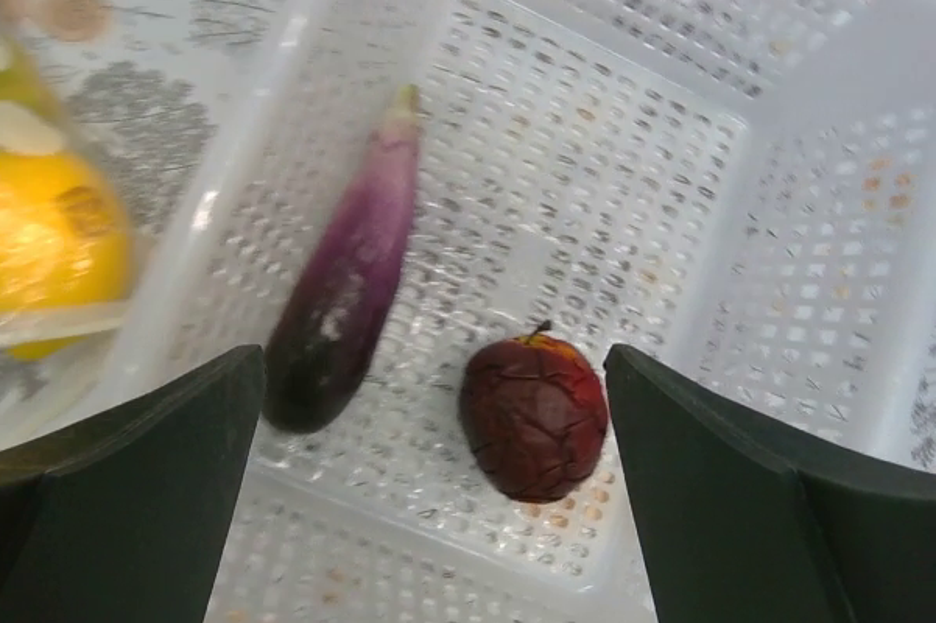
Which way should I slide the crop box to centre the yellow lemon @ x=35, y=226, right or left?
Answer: left
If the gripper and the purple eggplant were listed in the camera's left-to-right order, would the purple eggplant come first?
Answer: yes
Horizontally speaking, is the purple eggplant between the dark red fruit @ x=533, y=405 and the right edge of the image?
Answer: no
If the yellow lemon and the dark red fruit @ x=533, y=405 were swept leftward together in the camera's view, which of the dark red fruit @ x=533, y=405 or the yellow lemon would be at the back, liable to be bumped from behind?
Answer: the dark red fruit
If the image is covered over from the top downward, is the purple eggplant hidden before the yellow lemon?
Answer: no
